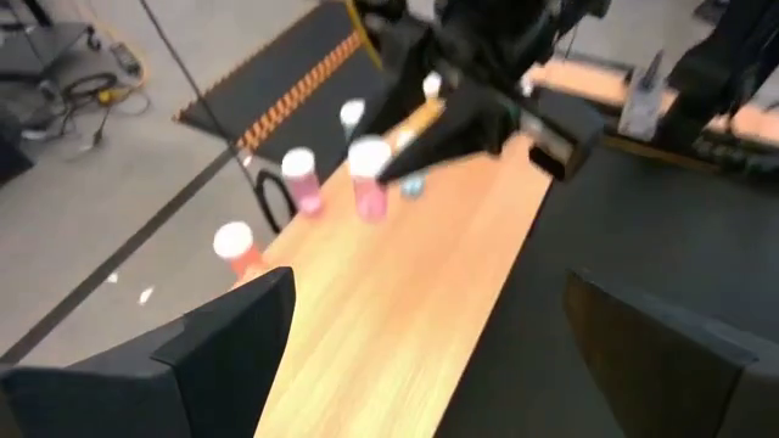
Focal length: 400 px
If the gripper pulled the pink bottle at (298, 164) sideways toward itself, which way would the pink bottle at (298, 164) slide, right or left, from the camera's view?
Answer:
Right
Suppose the pink bottle at (298, 164) were carried across to the other side of the gripper. Would the gripper then be to the right of it, as the camera sees it?
Answer:
No
